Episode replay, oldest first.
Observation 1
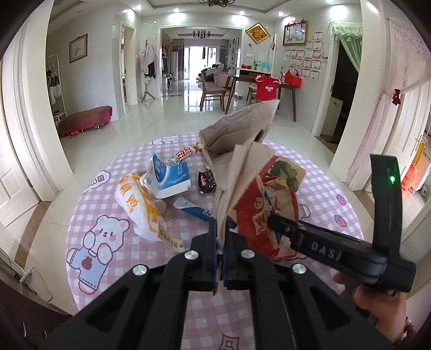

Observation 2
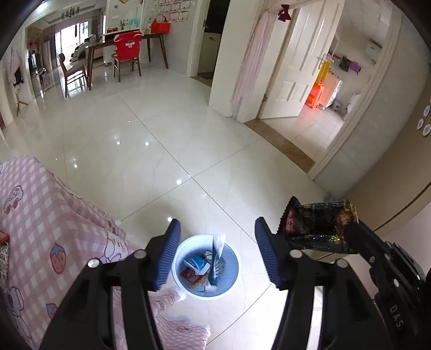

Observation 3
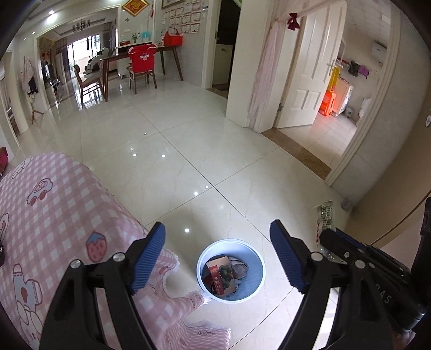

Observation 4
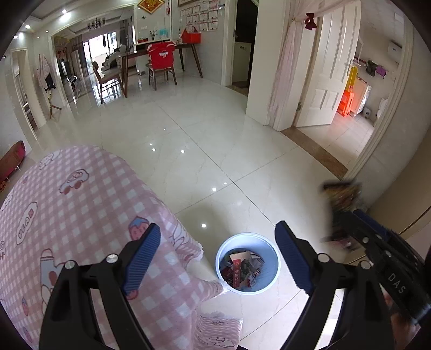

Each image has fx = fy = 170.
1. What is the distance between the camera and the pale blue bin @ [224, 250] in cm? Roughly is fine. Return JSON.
{"value_cm": 63}
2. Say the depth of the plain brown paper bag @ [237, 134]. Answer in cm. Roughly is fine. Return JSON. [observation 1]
{"value_cm": 13}
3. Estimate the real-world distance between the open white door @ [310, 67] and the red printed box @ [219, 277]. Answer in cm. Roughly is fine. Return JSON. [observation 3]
{"value_cm": 190}
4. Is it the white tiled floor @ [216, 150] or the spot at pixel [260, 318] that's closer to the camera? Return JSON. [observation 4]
{"value": "spot at pixel [260, 318]"}
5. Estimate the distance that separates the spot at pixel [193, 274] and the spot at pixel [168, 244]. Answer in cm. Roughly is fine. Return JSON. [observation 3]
{"value_cm": 21}
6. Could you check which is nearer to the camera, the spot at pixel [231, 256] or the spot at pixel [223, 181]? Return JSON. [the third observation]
{"value": "spot at pixel [231, 256]"}
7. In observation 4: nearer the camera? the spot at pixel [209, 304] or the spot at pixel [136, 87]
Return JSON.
{"value": "spot at pixel [209, 304]"}
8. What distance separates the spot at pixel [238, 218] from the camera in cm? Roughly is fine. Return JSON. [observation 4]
{"value_cm": 94}
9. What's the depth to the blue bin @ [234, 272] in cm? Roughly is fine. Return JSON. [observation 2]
{"value_cm": 56}
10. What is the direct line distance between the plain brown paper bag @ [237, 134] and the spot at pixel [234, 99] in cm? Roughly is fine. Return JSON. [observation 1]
{"value_cm": 409}
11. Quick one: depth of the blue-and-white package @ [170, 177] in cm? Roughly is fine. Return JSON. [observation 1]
{"value_cm": 26}
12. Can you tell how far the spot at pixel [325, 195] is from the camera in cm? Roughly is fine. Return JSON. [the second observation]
{"value_cm": 117}
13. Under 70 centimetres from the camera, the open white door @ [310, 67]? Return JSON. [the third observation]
{"value": false}
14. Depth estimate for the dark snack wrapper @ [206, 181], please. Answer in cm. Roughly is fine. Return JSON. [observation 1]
{"value_cm": 26}
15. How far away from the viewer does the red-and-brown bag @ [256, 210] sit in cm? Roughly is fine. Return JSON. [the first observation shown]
{"value_cm": 18}
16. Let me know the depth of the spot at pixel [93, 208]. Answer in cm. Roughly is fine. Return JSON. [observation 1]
{"value_cm": 22}
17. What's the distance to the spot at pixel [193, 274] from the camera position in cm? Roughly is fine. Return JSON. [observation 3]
{"value_cm": 71}
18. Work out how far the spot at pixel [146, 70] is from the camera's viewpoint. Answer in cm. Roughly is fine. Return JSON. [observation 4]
{"value_cm": 297}
